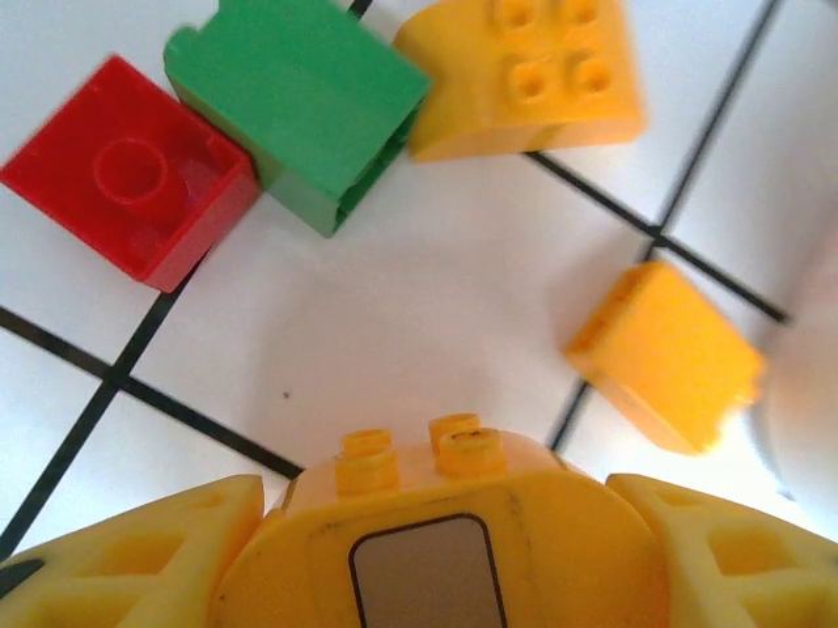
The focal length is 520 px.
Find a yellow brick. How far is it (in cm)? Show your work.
Position in the image: (656, 347)
Edges: (605, 300), (725, 412)
Apparent size = sqrt((725 - 605)^2 + (412 - 300)^2) = 164 px
Physical size ≈ 3.9 cm
Distance = focal length * physical size / apparent size = 520 * 3.9 / 164 = 12.4 cm
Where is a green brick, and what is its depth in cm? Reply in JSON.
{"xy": [321, 101], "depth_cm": 9.6}
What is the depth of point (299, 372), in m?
0.122
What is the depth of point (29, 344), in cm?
11.2
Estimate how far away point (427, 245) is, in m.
0.130
